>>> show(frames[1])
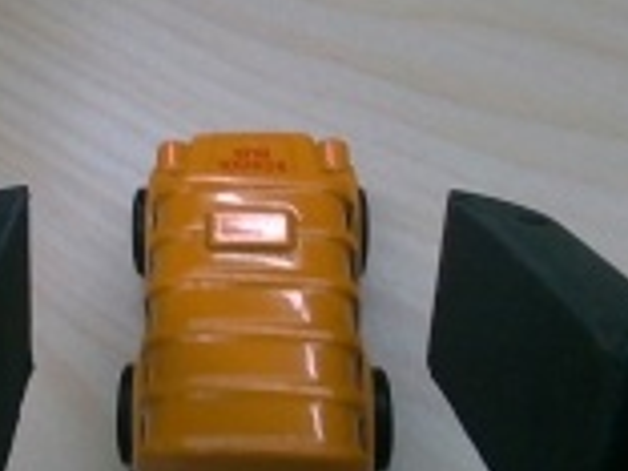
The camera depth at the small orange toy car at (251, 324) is 10.4 cm.
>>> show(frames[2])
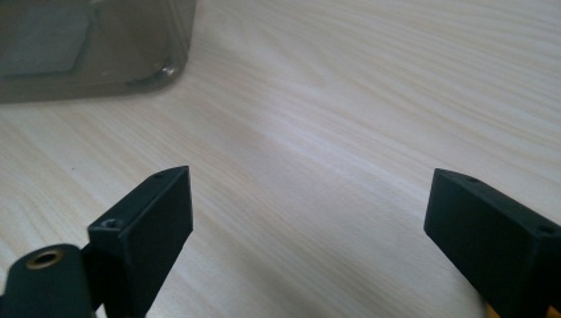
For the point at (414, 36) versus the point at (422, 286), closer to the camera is the point at (422, 286).
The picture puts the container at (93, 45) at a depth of 19.6 cm.
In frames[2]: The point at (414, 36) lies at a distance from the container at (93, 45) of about 22.1 cm.
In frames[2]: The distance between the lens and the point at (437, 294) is 12.0 cm.
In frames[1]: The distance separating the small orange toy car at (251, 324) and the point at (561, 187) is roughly 9.0 cm.
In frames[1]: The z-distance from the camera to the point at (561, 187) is 17.5 cm.
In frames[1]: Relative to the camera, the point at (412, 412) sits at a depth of 15.1 cm.
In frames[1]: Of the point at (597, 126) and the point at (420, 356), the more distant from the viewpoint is the point at (597, 126).
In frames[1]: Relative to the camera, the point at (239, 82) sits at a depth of 18.1 cm.
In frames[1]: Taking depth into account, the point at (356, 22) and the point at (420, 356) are 7.6 cm apart.
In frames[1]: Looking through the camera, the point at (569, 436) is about 8.2 cm away.
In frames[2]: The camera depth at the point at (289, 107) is 16.9 cm.
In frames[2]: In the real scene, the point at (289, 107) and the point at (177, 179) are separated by 10.2 cm, point to point.
